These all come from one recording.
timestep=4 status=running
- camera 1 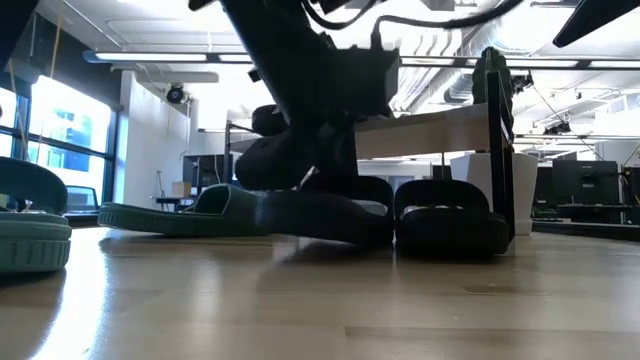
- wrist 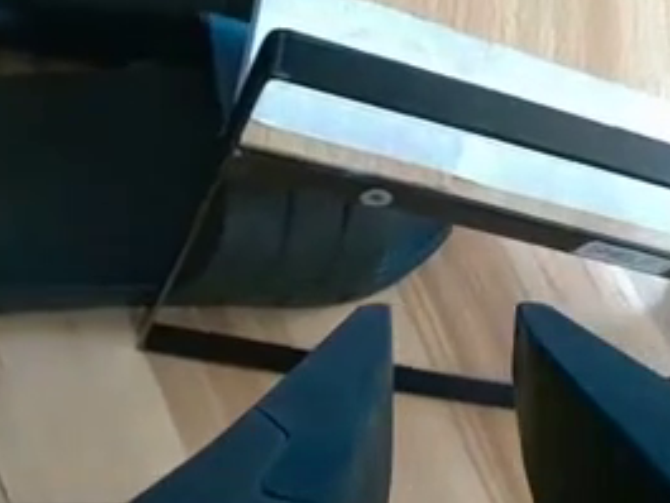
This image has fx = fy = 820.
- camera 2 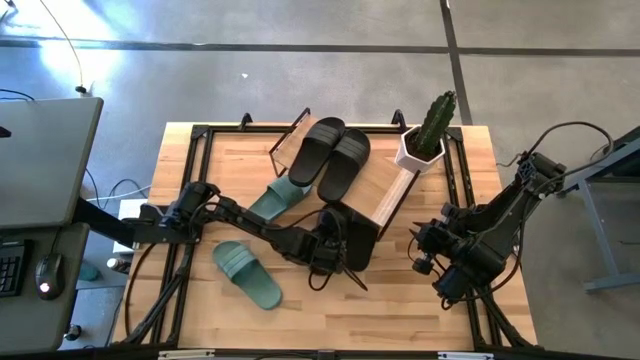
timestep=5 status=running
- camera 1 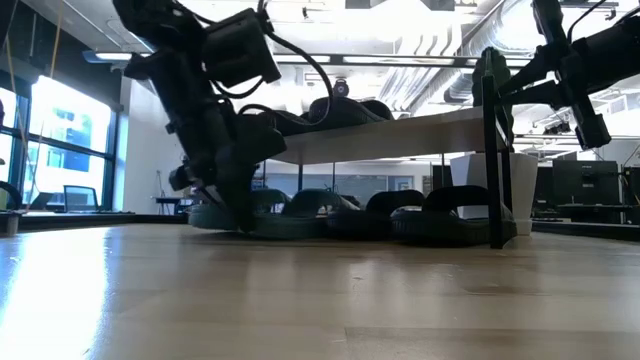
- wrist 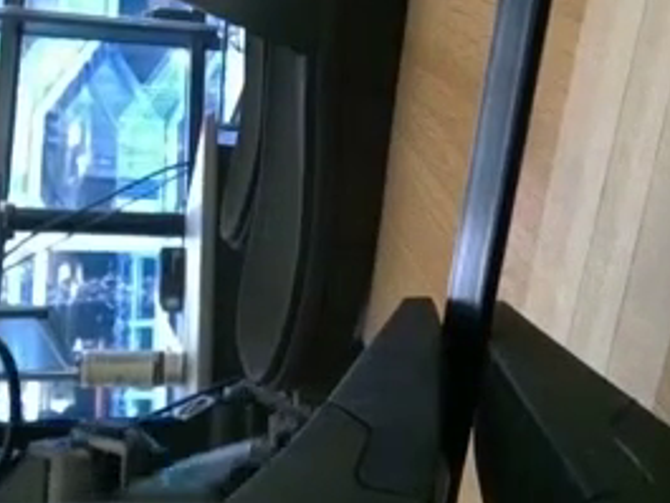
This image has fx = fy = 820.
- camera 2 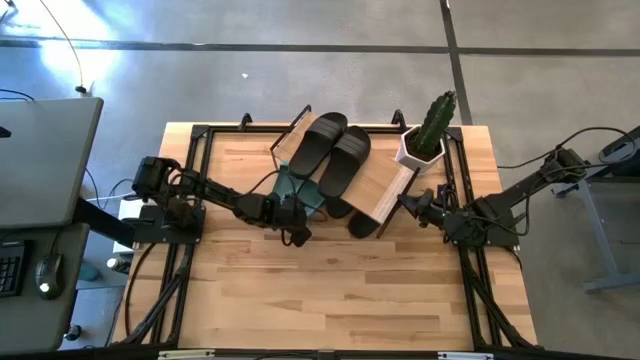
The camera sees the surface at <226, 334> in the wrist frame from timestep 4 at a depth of 31.5 cm.
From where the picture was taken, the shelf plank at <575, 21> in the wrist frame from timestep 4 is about 24.7 cm away.
